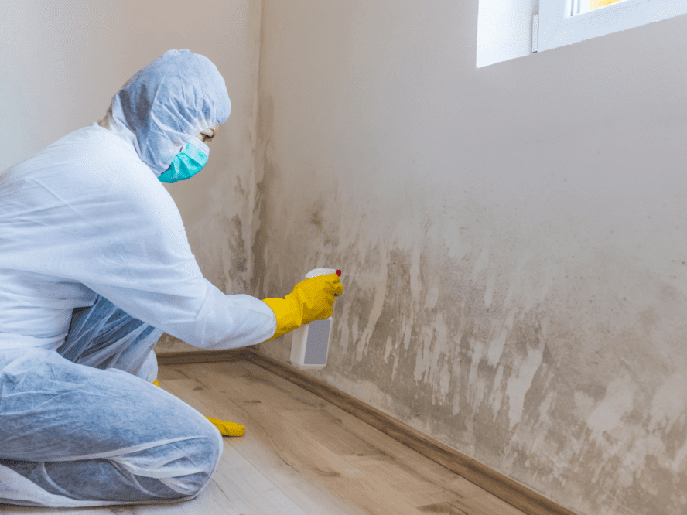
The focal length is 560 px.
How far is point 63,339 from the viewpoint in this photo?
4.31 feet

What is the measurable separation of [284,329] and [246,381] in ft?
3.26

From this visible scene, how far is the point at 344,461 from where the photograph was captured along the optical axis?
59.9 inches

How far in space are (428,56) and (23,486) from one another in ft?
4.97

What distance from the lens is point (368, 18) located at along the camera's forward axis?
194cm

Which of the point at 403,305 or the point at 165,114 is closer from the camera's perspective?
the point at 165,114

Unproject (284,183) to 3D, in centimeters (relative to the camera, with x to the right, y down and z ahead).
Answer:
(-26, -33, 248)

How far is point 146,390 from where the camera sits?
4.19 ft

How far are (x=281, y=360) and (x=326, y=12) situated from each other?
4.77 feet

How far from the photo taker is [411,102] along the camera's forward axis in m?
1.75

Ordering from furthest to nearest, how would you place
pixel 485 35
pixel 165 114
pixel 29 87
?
pixel 29 87 > pixel 485 35 > pixel 165 114

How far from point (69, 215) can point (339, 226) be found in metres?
1.10

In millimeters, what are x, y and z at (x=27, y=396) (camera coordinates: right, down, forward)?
(-640, 281, 1126)

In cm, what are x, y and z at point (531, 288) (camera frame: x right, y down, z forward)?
(45, 7, 135)

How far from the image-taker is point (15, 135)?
222 cm

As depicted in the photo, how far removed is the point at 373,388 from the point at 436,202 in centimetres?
67

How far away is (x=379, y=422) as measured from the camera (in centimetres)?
181

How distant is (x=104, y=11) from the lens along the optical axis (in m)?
2.36

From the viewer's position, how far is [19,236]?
3.69 ft

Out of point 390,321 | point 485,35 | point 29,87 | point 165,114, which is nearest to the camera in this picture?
point 165,114

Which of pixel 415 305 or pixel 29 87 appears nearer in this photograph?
pixel 415 305

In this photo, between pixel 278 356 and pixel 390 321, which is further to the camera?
pixel 278 356

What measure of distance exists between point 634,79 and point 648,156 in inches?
6.5
